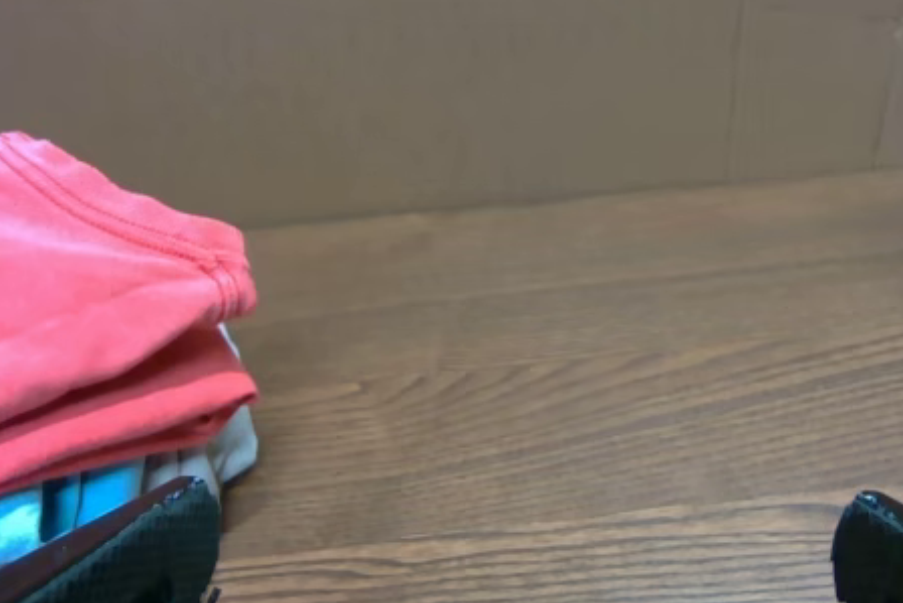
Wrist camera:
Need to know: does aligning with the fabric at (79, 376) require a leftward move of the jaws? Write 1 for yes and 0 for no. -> 1
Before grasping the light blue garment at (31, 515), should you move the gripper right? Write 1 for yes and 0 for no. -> 0
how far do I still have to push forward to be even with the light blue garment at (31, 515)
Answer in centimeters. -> 9.4 cm or so.
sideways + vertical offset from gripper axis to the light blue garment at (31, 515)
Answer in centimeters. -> Move the gripper 17.2 cm to the left and 9.8 cm down.
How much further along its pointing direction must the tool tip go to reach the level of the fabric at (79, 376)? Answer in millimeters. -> Looks like 122 mm.
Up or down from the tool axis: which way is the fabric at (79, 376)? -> In the gripper's own frame, pointing straight at the fabric at (79, 376) requires the gripper to move down.
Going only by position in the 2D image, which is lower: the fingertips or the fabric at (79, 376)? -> The fingertips are lower in the 2D image.
